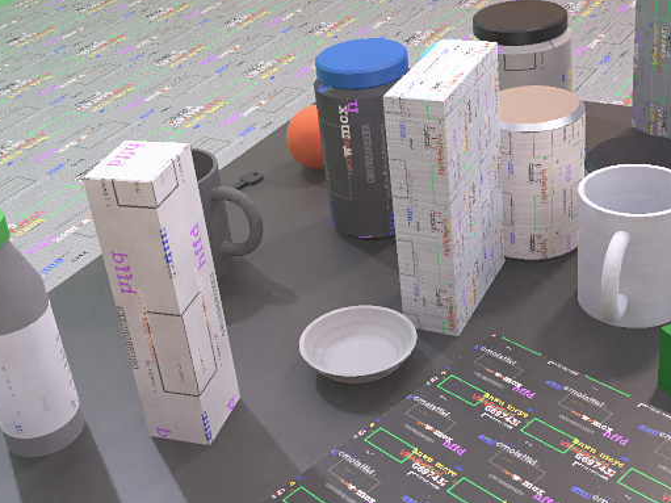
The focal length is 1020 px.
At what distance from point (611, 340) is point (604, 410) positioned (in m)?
0.095

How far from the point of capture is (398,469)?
0.545m

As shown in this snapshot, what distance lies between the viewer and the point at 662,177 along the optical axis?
26.38 inches

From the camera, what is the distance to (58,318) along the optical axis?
2.450 ft

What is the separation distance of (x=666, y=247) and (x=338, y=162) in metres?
0.248

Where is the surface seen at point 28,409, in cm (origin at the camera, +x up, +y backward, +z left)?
(-9.3, -59.8, 18.2)

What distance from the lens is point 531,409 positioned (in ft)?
1.886

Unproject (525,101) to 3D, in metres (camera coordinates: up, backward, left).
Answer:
(0.105, -0.717, -0.134)

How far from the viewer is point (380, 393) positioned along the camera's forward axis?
2.078ft

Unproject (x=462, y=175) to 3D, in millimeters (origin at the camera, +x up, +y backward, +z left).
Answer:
(48, -636, -79)

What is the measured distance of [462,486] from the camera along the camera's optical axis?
0.529 meters

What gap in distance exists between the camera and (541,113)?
69.7 centimetres

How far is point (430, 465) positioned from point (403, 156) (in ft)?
0.614

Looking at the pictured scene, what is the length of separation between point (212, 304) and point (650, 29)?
0.473 meters

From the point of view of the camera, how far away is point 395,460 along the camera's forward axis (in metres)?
0.551

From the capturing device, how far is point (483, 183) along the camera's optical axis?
0.675 m
